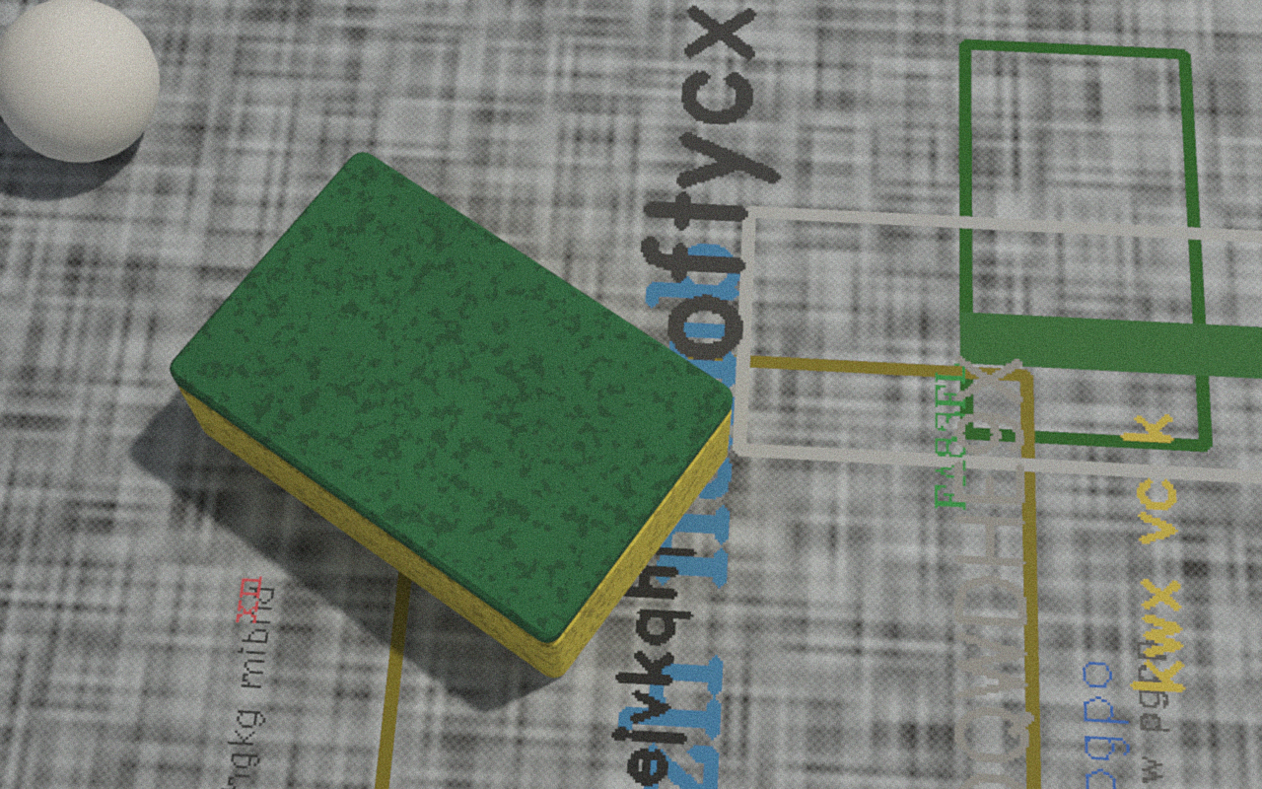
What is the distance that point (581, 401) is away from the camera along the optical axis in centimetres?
42.8

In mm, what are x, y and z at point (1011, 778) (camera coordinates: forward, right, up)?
(432, 84, -85)

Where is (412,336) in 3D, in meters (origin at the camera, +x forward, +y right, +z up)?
(0.434, -0.049, 0.013)

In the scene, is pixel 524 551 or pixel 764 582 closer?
pixel 524 551

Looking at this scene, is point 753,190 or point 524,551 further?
point 753,190

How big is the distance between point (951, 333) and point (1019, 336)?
0.054 ft

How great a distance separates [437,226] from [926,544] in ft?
0.441

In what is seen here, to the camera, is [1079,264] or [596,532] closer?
[596,532]

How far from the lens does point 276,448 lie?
42.5 cm

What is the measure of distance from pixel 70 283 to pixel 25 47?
58 millimetres

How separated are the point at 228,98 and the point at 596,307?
12.8 cm

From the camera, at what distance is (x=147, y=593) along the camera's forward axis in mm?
450

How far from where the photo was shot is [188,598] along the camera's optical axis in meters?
0.450

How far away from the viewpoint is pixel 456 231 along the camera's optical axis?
0.444 meters

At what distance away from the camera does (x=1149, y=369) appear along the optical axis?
1.538ft

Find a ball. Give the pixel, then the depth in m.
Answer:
(77, 80), 0.461 m

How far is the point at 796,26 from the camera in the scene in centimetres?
50.7

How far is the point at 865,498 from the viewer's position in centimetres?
45.7
